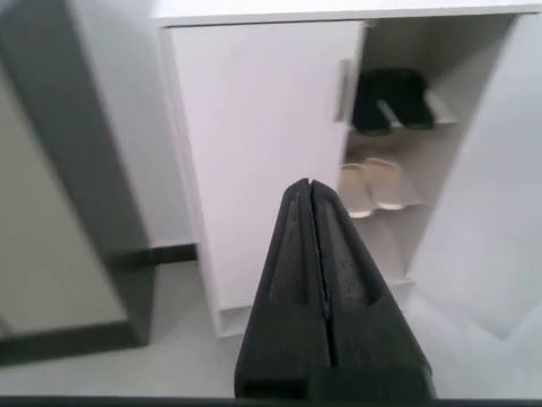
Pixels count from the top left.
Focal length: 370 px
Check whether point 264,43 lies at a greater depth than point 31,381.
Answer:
no
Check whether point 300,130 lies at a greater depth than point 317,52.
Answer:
yes
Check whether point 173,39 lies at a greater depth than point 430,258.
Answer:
no
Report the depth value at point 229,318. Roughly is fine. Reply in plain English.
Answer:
The estimated depth of point 229,318 from the camera is 908 mm.
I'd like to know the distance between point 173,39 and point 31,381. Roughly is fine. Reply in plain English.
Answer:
The estimated distance from point 31,381 to point 173,39 is 826 mm.
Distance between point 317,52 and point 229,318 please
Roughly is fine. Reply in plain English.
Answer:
As the crow flies, point 317,52 to point 229,318 is 669 mm.
